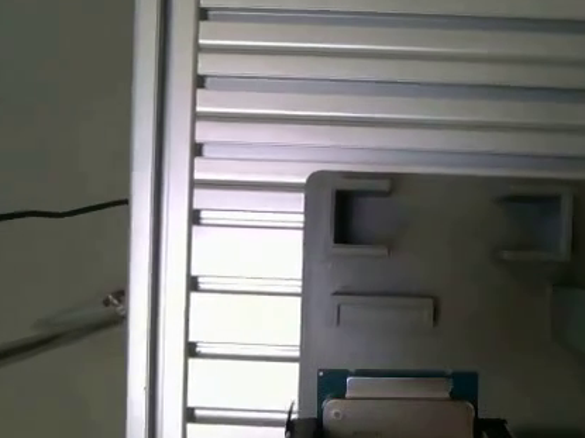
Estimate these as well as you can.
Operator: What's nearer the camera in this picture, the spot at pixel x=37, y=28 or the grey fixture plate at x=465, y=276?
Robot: the grey fixture plate at x=465, y=276
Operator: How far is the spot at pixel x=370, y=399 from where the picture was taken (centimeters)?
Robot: 14.9cm
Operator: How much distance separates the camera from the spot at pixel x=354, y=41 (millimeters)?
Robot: 332mm
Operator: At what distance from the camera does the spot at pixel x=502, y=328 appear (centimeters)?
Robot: 30.6cm
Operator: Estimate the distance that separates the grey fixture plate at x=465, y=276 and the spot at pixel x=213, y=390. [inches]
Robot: 6.5in
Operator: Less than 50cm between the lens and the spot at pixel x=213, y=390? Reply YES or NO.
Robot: YES
